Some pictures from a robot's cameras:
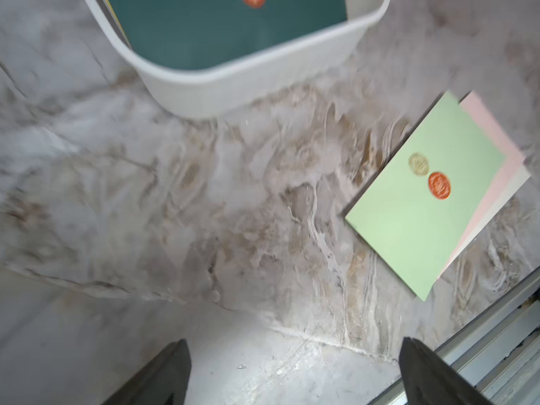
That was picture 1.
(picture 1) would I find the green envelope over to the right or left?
right
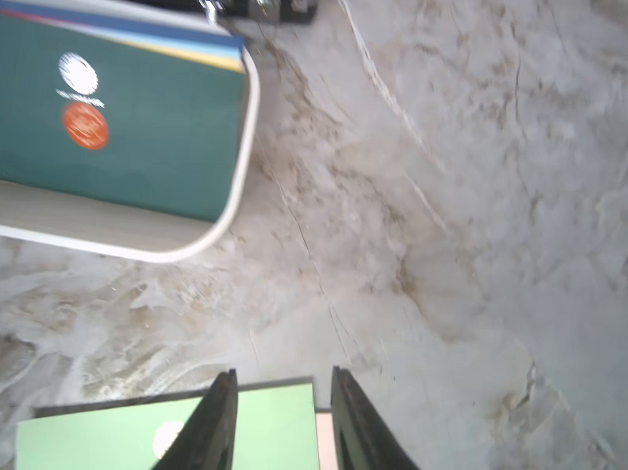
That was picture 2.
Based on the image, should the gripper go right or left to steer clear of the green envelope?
right
